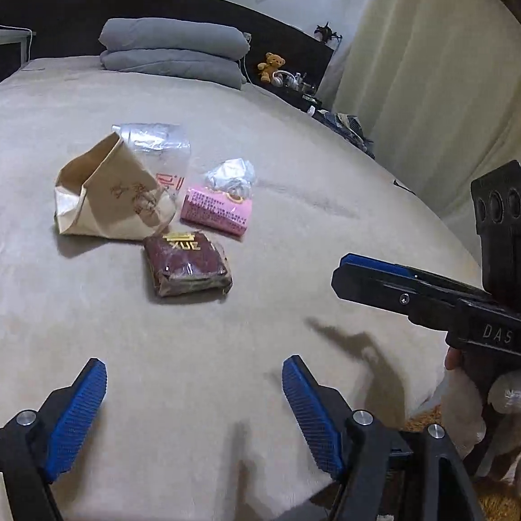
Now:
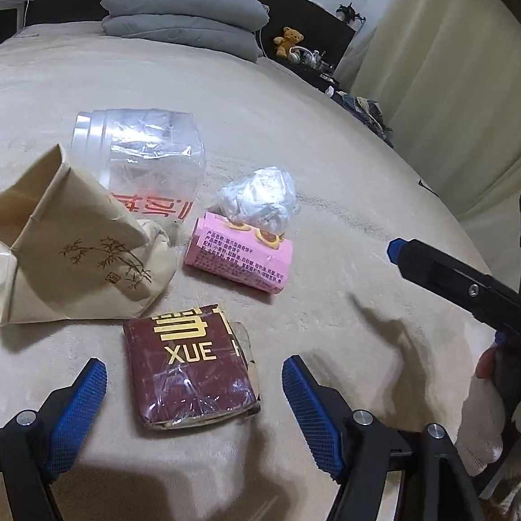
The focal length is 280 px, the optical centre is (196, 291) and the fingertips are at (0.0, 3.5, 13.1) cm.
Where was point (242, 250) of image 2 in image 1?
[217, 203]
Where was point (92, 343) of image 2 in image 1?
[122, 254]
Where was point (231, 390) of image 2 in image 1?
[210, 264]
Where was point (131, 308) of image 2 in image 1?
[147, 231]
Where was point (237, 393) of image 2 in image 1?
[214, 265]
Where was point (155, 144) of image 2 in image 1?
[160, 142]
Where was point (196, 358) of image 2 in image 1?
[188, 248]
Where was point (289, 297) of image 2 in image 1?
[254, 241]
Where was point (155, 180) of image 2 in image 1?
[160, 163]
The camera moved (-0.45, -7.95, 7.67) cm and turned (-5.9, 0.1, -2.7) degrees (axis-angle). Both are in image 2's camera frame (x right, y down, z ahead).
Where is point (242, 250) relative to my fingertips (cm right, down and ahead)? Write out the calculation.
Same point in image 1: (217, 203)
Lens distortion: small
Corrected for the turn = (217, 203) rotated by (5.9, -0.1, 2.7) degrees = (222, 171)
Shift in y = 171 − 250 = -79 px
Pixels from centre = 171 − 291 = -120 px
Depth = (focal length × move down − pixels from centre × move ahead) / shift = (280 × (-7.95) − (-120) × 7.67) / (-79) = (-2226 − (-920.4)) / (-79) = -1305.6 / (-79) = 16.5 cm
Right of the camera = (x − centre x) × depth / focal length = (242 − 196) × 16.5 / 280 = 2.7 cm
Down from the camera = (y − centre y) × depth / focal length = (250 − 291) × 16.5 / 280 = -2.4 cm
Offset = (right, down, depth) − fingertips = (2.7, -2.4, 16.5) − (0.0, 3.5, 13.1) = (2.7, -5.9, 3.4) cm
Would closing now pinch that exact spot? no
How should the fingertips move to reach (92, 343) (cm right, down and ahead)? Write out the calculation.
Same point in image 1: (122, 254)
Lens distortion: small
Corrected for the turn = (122, 254) rotated by (5.9, -0.1, 2.7) degrees = (123, 221)
Shift in y = 221 − 343 = -122 px
Pixels from centre = 221 − 291 = -70 px
Depth = (focal length × move down − pixels from centre × move ahead) / shift = (280 × (-7.95) − (-70) × 7.67) / (-122) = (-2226 − (-536.9)) / (-122) = -1689.1 / (-122) = 13.8 cm
Right of the camera ≈ -5.5 cm
Down from the camera ≈ 2.8 cm
Offset = (right, down, depth) − fingertips = (-5.5, 2.8, 13.8) − (0.0, 3.5, 13.1) = (-5.5, -0.7, 0.7) cm
Would closing now pinch that exact spot? no
